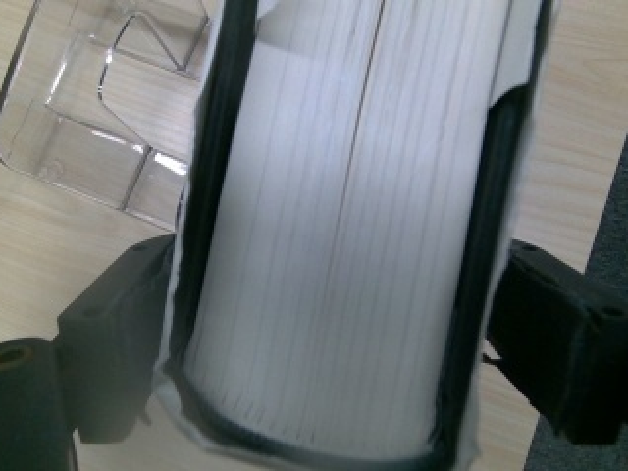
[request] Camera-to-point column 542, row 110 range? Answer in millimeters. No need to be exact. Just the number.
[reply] 276
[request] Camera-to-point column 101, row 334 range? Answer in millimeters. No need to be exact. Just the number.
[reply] 65
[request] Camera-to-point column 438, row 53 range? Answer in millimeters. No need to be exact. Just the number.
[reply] 68
